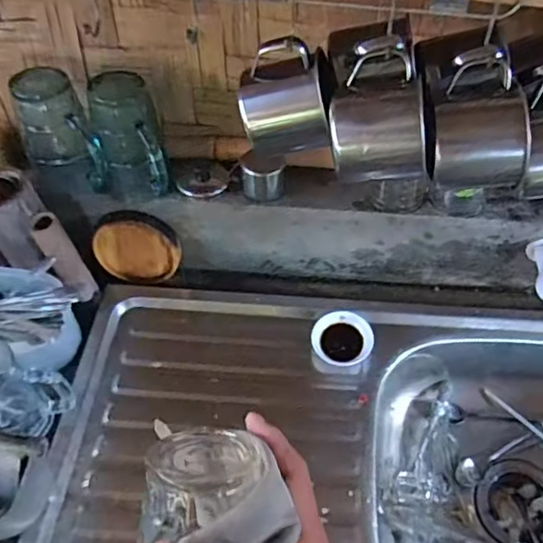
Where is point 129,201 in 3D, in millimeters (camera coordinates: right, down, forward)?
(-160, -79, 679)

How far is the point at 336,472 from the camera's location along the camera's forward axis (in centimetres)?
60.4

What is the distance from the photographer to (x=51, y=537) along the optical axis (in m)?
0.58

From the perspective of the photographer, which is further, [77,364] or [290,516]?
[77,364]

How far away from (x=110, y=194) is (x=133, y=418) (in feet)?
0.82

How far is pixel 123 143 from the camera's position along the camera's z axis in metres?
0.63

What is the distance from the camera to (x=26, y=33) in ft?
2.08

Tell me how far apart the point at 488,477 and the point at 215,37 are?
606mm

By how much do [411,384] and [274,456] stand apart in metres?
0.40

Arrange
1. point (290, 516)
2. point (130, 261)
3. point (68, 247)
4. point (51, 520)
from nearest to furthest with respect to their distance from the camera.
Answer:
1. point (290, 516)
2. point (51, 520)
3. point (68, 247)
4. point (130, 261)

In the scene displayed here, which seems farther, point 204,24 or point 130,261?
point 130,261

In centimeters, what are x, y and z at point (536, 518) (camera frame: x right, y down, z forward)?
(32.1, 30.0, 67.1)

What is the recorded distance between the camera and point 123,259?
2.375ft

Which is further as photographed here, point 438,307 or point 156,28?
point 438,307

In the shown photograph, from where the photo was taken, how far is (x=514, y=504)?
2.297ft

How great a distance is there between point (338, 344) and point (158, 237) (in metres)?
0.25

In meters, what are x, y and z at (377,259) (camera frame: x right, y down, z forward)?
(0.133, -0.014, 0.716)

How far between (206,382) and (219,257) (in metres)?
0.16

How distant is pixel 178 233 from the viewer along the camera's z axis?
714mm

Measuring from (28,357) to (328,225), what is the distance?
0.36 metres

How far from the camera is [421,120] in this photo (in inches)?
14.25

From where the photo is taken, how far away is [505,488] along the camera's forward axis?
0.71m

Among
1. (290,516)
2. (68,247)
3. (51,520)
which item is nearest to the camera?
(290,516)
